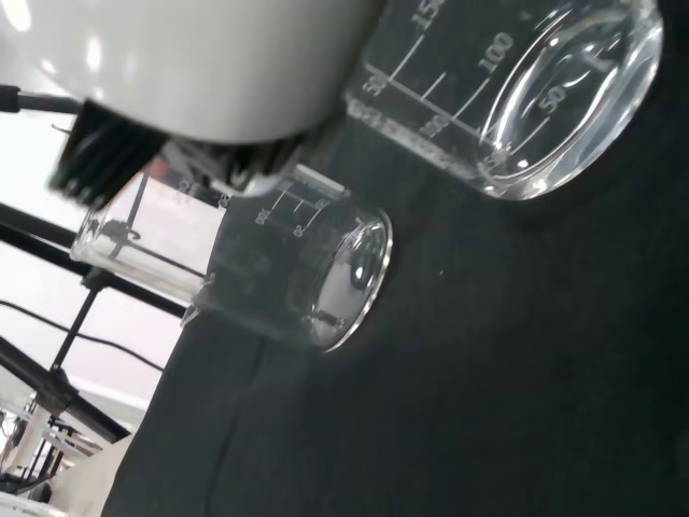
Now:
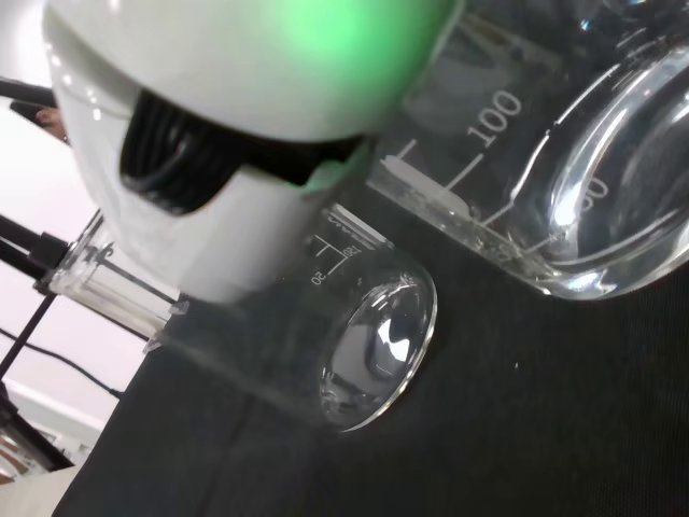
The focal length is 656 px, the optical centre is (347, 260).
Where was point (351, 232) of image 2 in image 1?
[317, 187]
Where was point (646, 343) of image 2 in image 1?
[519, 237]
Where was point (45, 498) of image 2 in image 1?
[110, 463]
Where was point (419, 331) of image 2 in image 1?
[378, 261]
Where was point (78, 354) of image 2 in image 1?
[132, 347]
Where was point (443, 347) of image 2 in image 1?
[395, 270]
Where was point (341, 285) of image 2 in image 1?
[319, 235]
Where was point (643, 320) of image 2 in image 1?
[519, 220]
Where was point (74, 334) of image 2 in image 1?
[127, 328]
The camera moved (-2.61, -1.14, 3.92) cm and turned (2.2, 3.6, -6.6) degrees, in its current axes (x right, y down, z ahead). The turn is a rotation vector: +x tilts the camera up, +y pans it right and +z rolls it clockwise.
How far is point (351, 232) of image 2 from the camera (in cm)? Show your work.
Match in image 1: (317, 187)
Lens distortion: small
With the camera's turn undone = (317, 187) rotated by (-2.2, -3.6, 6.6) degrees = (283, 207)
Disparity in x = 283 - 351 = -68 px
Pixels from centre = 283 - 347 = -64 px
Depth = (focal length · move right - pixels from centre · move ahead) / disparity = (656 · (-2.61) - (-64) · 3.92) / (-68) = (-1712.16 - (-250.88)) / (-68) = -1461.28 / (-68) = 21.5 cm
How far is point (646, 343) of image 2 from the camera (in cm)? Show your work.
Match in image 1: (519, 237)
Lens distortion: small
With the camera's turn undone = (519, 237) rotated by (-2.2, -3.6, 6.6) degrees = (476, 280)
Disparity in x = 476 - 646 = -170 px
Pixels from centre = 476 - 347 = 129 px
Depth = (focal length · move right - pixels from centre · move ahead) / disparity = (656 · (-2.61) - 129 · 3.92) / (-170) = (-1712.16 - 505.68) / (-170) = -2217.84 / (-170) = 13.0 cm
